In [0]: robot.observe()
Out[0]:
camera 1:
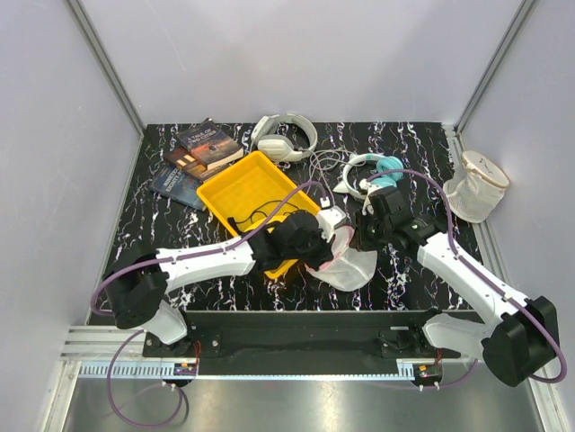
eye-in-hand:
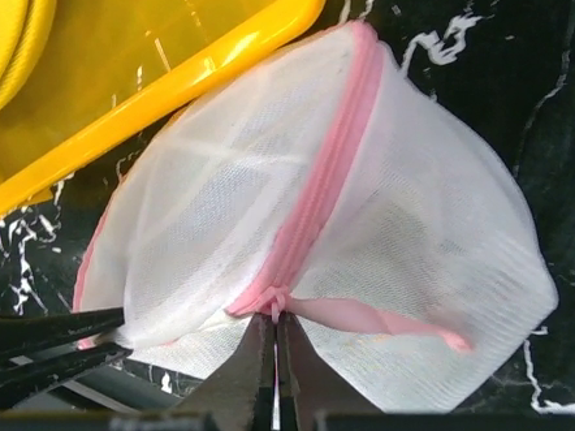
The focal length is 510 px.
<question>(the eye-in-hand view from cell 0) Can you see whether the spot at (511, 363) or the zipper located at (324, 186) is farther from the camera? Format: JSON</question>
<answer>{"answer": "spot at (511, 363)"}</answer>
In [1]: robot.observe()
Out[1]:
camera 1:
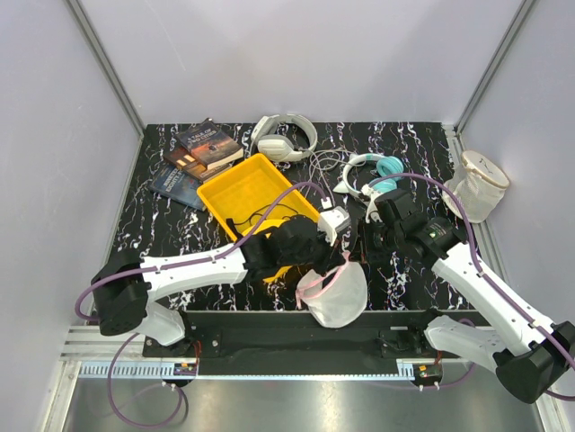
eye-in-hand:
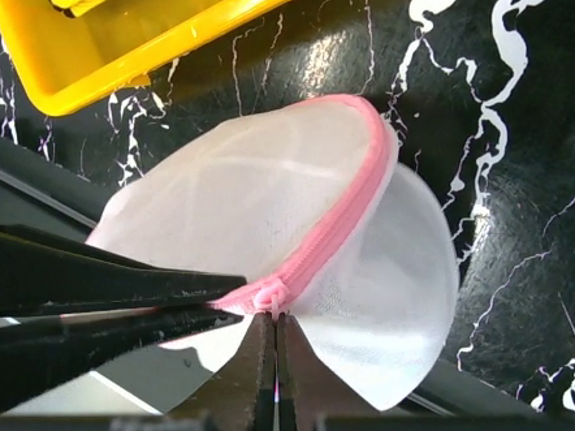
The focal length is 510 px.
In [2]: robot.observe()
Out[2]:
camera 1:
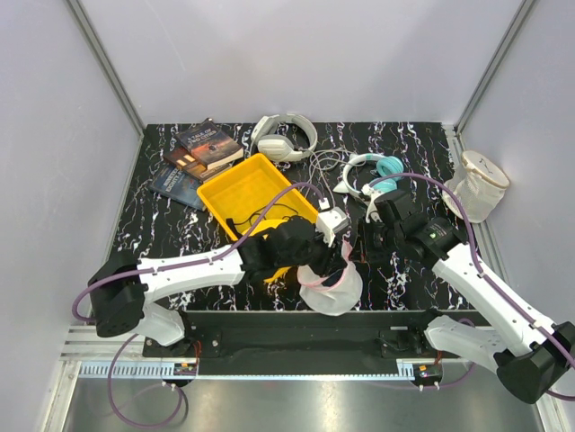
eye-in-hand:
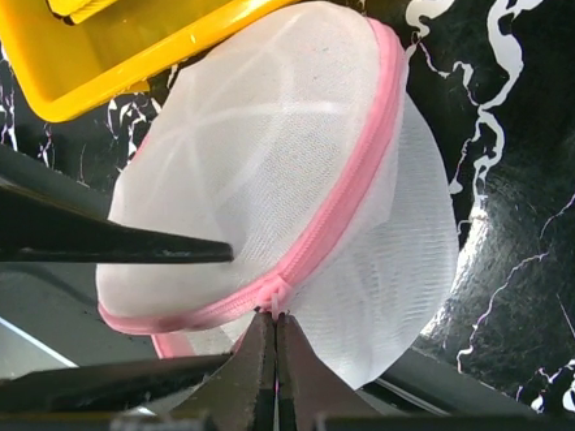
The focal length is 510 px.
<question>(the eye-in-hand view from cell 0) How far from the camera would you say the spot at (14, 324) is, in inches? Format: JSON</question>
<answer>{"answer_in": 5.4}</answer>
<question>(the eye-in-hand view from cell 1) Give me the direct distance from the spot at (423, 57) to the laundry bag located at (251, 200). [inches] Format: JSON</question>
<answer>{"answer_in": 5.4}</answer>
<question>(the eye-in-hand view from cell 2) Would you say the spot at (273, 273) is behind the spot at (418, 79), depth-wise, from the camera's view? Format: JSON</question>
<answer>{"answer": false}</answer>
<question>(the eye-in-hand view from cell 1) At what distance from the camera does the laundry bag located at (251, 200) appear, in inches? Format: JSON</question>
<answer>{"answer_in": 7.5}</answer>
